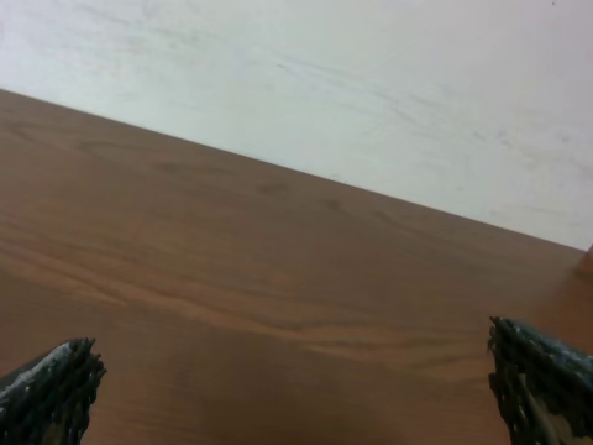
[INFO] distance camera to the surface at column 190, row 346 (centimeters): 28.9
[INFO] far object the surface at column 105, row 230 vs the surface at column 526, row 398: surface at column 105, row 230
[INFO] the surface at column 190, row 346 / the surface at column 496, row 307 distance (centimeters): 34.5
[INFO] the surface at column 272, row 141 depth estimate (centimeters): 60.0
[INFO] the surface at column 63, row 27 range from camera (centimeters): 52.0
